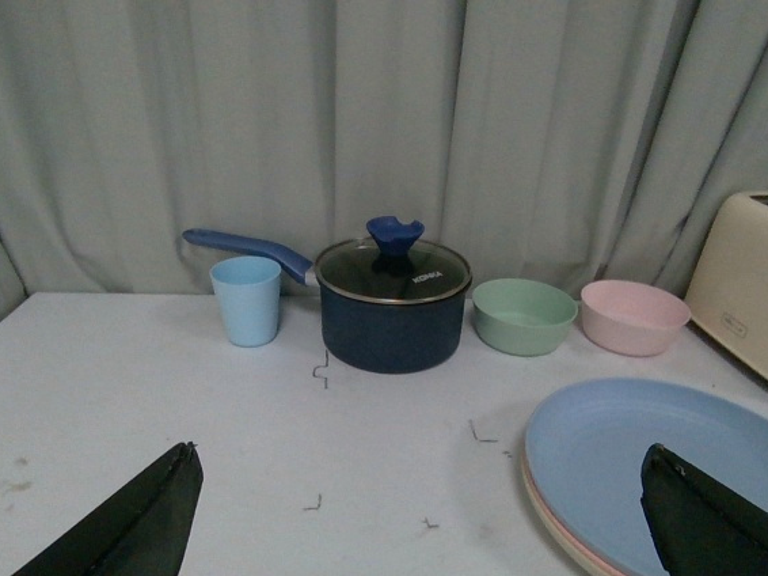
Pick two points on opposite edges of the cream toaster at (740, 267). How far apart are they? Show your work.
Physical span ≈ 18.3 cm
Edges: (740, 193), (740, 359)
Span in pixels = 359 - 193 = 166 px
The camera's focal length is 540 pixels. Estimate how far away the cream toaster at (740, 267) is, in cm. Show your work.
Distance from the camera = focal length × physical span / span in pixels = 540 × 18.3 / 166 = 59.5 cm
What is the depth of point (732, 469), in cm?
43.9
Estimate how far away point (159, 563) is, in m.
0.085
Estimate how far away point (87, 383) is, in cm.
55.3
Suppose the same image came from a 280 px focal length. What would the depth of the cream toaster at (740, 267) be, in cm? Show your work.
Distance from the camera = focal length × physical span / span in pixels = 280 × 18.3 / 166 = 30.9 cm
